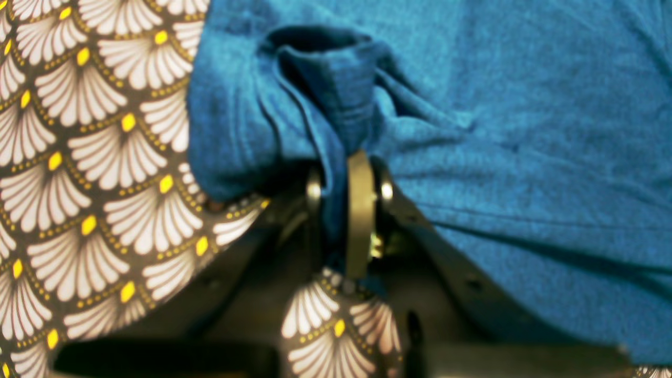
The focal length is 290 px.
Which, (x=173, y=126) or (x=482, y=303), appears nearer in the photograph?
(x=482, y=303)

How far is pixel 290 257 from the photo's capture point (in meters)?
0.085

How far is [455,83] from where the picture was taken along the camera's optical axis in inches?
5.41

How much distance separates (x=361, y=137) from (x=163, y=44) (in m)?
0.091

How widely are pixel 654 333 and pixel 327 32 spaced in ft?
0.626

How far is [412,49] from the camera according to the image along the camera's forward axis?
136 millimetres

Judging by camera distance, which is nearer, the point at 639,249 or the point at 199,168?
the point at 199,168

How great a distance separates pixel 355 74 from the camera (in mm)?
98

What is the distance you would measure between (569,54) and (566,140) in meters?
0.052

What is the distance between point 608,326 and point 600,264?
0.026 meters

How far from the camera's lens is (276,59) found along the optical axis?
0.102 meters

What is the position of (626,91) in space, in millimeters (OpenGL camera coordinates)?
(163, 57, -161)

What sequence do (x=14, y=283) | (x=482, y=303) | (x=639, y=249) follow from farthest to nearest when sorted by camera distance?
(x=639, y=249)
(x=14, y=283)
(x=482, y=303)

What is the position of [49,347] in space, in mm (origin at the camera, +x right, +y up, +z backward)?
(-99, -53, -94)

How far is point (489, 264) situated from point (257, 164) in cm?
10.0

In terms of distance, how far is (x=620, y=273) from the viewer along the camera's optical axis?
0.413ft

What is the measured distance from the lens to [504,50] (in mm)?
147

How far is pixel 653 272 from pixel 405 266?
0.430 feet

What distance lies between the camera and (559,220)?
12.2 centimetres

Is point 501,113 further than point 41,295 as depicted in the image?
Yes

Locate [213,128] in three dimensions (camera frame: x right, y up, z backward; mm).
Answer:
(-44, 22, -97)

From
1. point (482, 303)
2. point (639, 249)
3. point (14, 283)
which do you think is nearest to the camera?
point (482, 303)

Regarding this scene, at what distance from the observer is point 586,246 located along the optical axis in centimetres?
12.2
